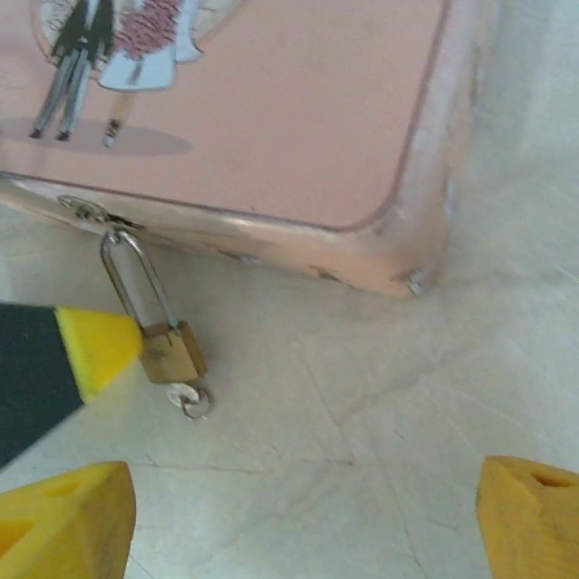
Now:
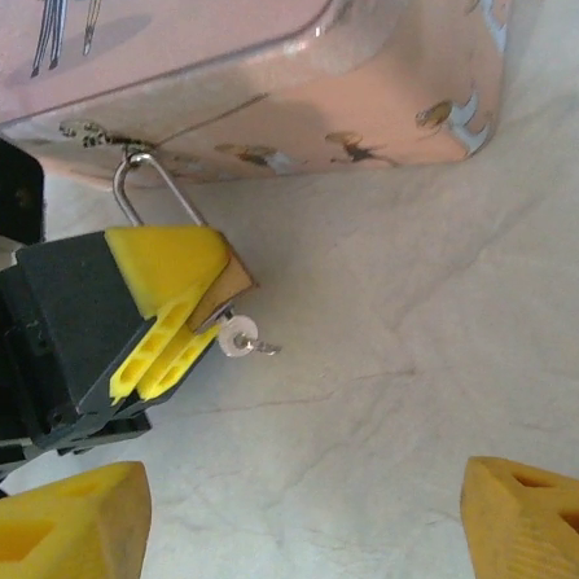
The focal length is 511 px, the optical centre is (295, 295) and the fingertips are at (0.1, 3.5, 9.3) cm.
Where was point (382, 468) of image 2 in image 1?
[312, 542]
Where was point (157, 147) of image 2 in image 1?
[144, 228]
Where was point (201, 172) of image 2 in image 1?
[169, 245]
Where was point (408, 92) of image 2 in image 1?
[394, 267]
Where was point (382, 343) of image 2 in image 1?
[327, 434]
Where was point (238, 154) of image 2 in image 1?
[220, 250]
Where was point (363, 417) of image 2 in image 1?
[300, 495]
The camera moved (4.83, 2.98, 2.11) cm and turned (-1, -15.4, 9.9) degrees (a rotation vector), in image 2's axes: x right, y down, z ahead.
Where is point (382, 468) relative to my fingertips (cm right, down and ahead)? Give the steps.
Match in image 1: (312, 542)
Lens distortion: small
Corrected for the turn = (312, 542) rotated by (1, 15.4, -9.9) degrees = (498, 526)
Parallax in x = 498 - 382 = 116 px
Pixels from centre = 498 - 295 = 203 px
Depth = (focal length * move right - pixels from centre * move ahead) / parallax = (511 * 4.83 - 203 * 2.11) / 116 = (2468.13 - 428.33) / 116 = 2039.8 / 116 = 17.6 cm
Right of the camera = (x - centre x) * depth / focal length = (382 - 295) * 17.6 / 511 = 3.0 cm
Down from the camera = (y - centre y) * depth / focal length = (468 - 295) * 17.6 / 511 = 6.0 cm
From the fingertips = (right, down, depth) - fingertips = (3.0, 6.0, 17.6) - (0.1, 3.5, 9.3) = (2.9, 2.5, 8.3) cm
Between the fingers? no
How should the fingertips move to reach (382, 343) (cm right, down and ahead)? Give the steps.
Match in image 1: (327, 434)
Lens distortion: small
Corrected for the turn = (327, 434) rotated by (1, 15.4, -9.9) degrees = (494, 412)
Parallax in x = 494 - 382 = 112 px
Pixels from centre = 494 - 295 = 199 px
Depth = (focal length * move right - pixels from centre * move ahead) / parallax = (511 * 4.83 - 199 * 2.11) / 112 = (2468.13 - 419.89) / 112 = 2048.24 / 112 = 18.3 cm
Right of the camera = (x - centre x) * depth / focal length = (382 - 295) * 18.3 / 511 = 3.1 cm
Down from the camera = (y - centre y) * depth / focal length = (343 - 295) * 18.3 / 511 = 1.7 cm
From the fingertips = (right, down, depth) - fingertips = (3.1, 1.7, 18.3) - (0.1, 3.5, 9.3) = (3.0, -1.8, 9.0) cm
Between the fingers? no
